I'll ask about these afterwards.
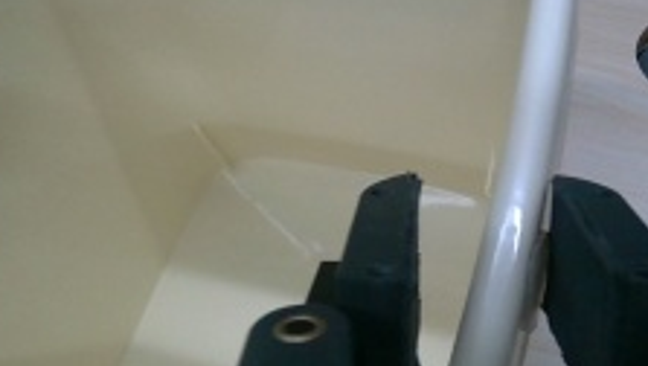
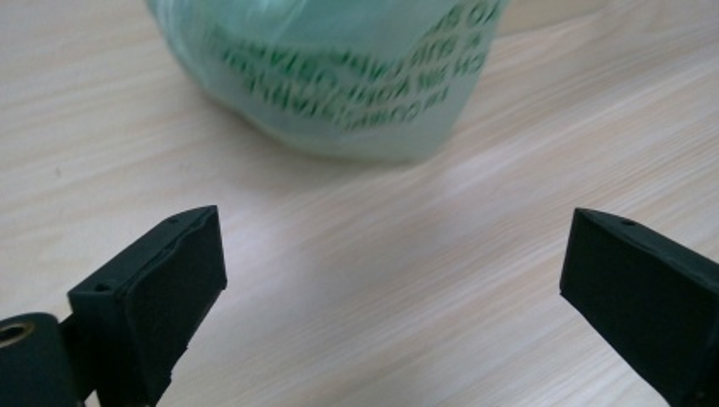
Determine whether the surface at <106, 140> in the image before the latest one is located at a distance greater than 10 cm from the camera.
yes
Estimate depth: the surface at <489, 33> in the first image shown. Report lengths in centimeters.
17.2 cm
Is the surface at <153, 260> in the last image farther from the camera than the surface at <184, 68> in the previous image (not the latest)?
no
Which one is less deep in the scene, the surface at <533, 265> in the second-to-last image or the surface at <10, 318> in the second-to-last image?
the surface at <533, 265> in the second-to-last image
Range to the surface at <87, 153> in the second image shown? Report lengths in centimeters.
21.6 cm
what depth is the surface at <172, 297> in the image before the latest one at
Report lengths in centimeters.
25.7 cm
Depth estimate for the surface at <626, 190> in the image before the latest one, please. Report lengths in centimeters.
24.3 cm
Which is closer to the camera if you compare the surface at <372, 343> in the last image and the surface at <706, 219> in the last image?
the surface at <372, 343> in the last image
